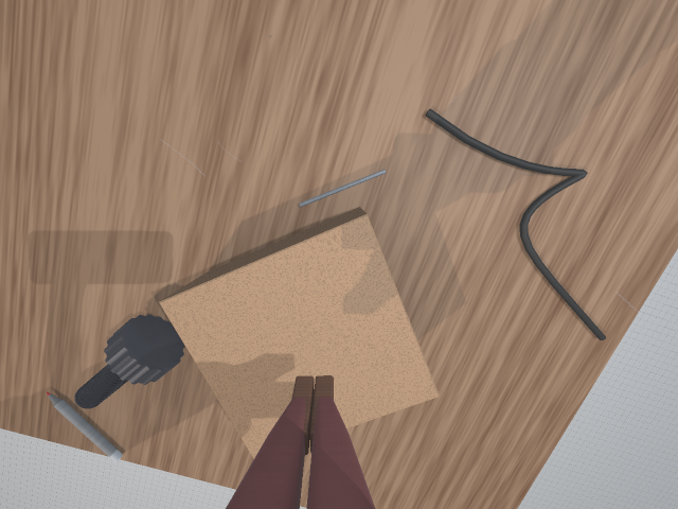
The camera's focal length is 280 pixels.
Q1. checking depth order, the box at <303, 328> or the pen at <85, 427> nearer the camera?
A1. box

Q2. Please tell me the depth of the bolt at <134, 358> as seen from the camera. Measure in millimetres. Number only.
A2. 190

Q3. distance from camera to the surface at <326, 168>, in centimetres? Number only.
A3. 20.6

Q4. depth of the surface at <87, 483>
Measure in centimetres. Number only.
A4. 116.2

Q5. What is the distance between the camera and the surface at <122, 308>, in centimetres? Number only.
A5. 23.2

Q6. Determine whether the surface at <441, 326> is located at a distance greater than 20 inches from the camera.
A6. No

